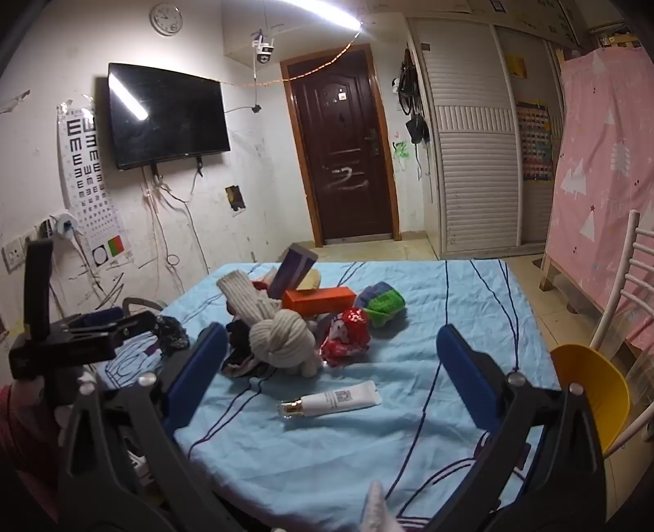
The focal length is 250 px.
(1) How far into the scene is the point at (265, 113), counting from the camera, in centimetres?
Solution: 221.5 centimetres.
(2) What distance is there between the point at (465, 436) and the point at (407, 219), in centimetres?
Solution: 249.4 centimetres.
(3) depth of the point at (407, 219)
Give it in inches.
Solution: 97.5 inches.
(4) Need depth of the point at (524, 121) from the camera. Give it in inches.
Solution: 52.8 inches.
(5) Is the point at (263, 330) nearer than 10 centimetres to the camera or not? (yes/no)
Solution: No.
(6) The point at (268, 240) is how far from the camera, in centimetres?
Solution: 227.2 centimetres.
